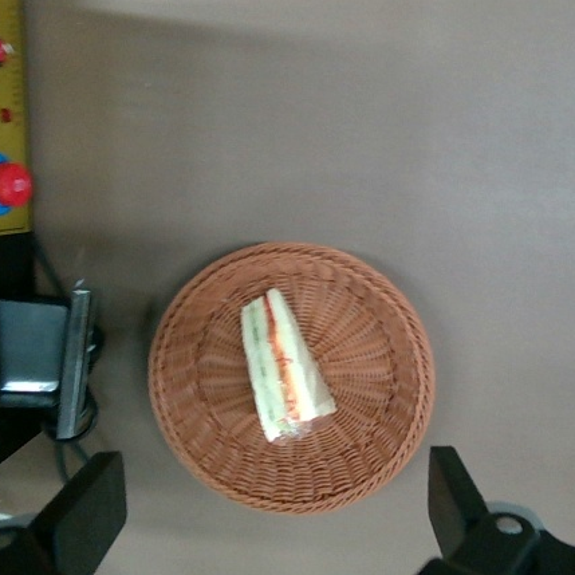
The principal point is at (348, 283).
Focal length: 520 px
(1) I need the 3D location of the sandwich in the camera's coordinate frame (x right, y down, z forward). What is it in millimetres?
Solution: (-63, 79, 486)
